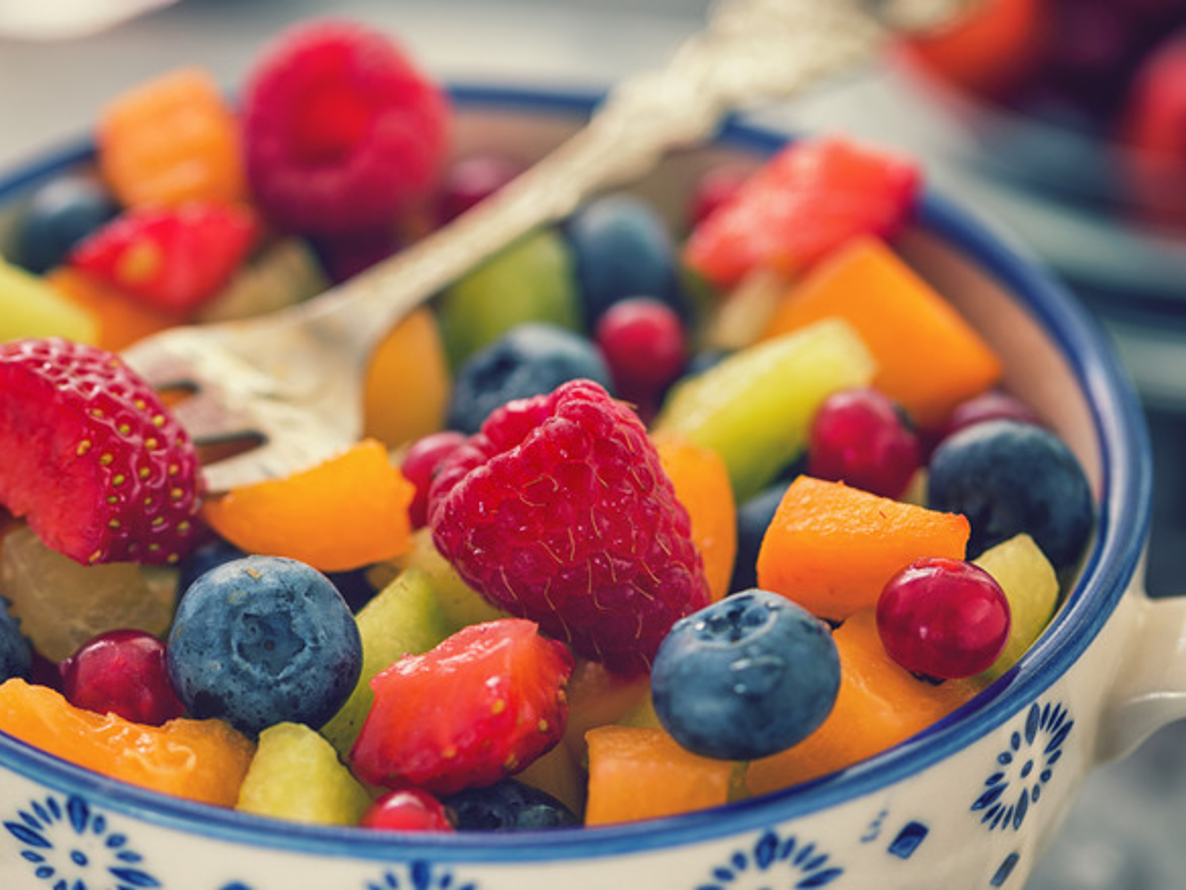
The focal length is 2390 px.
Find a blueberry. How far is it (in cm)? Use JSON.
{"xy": [265, 645], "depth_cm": 19.5}
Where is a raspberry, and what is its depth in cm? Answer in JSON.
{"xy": [571, 525], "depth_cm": 20.3}
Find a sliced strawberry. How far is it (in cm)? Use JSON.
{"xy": [68, 448], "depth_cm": 20.9}
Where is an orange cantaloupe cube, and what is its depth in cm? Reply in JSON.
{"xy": [124, 742], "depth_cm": 19.3}
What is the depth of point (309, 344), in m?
0.248
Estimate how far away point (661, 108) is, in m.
0.271
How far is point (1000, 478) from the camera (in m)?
0.218
